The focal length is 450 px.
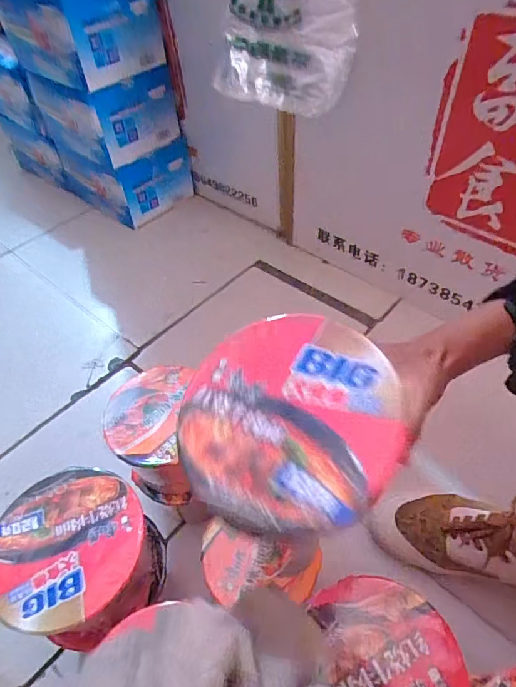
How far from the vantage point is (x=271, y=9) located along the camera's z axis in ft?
2.18

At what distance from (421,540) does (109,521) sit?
37.6cm

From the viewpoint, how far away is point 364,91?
708 millimetres

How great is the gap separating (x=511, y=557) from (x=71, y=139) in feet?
3.64

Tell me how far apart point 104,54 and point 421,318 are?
0.79 metres

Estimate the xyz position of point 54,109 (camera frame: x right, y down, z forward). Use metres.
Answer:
(-0.447, -0.514, 0.997)

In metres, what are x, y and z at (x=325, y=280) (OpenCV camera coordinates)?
(0.149, -0.138, 0.996)

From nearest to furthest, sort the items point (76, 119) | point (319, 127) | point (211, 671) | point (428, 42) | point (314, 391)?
1. point (211, 671)
2. point (314, 391)
3. point (428, 42)
4. point (319, 127)
5. point (76, 119)

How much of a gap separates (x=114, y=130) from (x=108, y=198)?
0.594ft

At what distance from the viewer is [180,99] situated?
3.419ft

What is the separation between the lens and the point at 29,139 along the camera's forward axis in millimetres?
1196

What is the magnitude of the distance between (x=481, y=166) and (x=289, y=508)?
1.995 feet

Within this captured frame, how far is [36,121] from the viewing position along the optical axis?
3.724ft

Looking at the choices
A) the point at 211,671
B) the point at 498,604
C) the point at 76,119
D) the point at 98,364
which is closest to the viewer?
the point at 211,671

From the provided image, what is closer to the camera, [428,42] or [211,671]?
[211,671]

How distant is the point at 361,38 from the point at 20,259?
0.85 metres

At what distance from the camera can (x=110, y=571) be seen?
0.40 meters

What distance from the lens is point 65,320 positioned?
0.92 m

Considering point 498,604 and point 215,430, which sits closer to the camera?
point 215,430

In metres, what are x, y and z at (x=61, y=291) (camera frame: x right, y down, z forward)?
(-0.422, -0.111, 0.974)

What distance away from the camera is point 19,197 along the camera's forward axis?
1.32 metres

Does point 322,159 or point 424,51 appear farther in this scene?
point 322,159

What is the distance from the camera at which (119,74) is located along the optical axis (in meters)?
0.92
